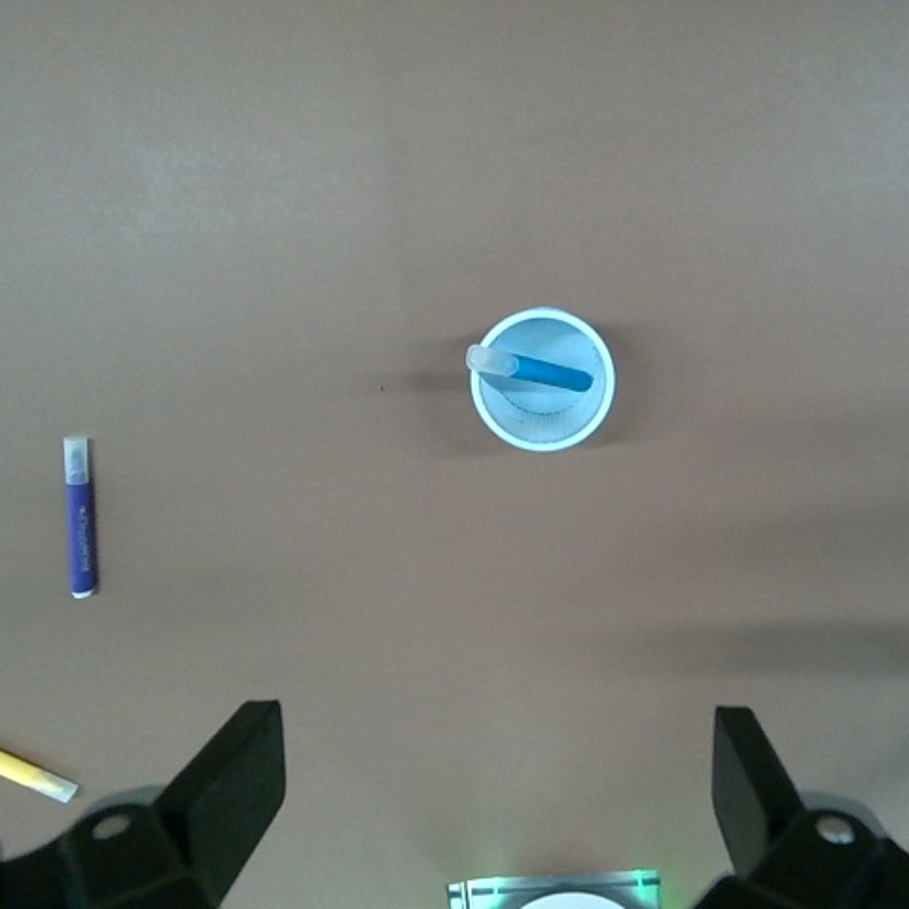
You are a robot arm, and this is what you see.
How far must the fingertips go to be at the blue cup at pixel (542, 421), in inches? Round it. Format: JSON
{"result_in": 15}

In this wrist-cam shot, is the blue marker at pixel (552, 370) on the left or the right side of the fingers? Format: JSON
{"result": "right"}

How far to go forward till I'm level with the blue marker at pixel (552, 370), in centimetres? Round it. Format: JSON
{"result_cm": 35}

